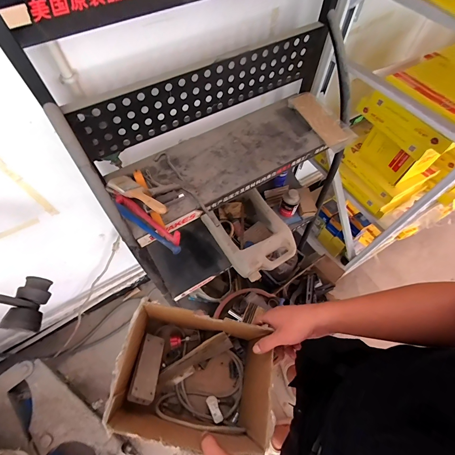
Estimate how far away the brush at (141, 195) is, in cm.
61.8
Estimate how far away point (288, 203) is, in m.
0.956
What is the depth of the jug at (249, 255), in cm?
94.8
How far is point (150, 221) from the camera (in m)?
0.595
